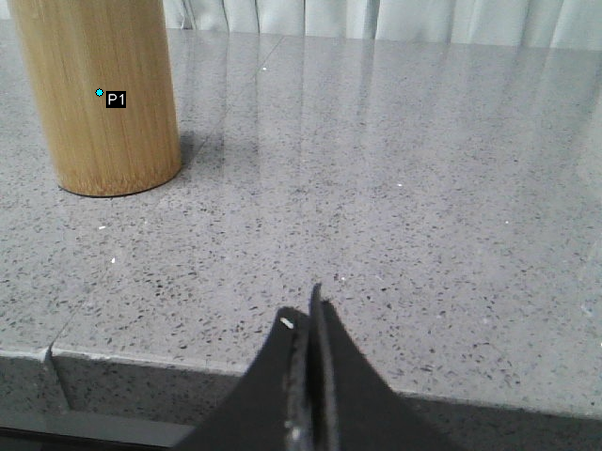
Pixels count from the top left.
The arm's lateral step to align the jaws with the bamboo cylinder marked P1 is 11.2cm left.
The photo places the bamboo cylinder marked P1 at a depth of 25.3cm.
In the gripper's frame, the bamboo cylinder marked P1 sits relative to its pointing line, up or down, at 4.4cm up.
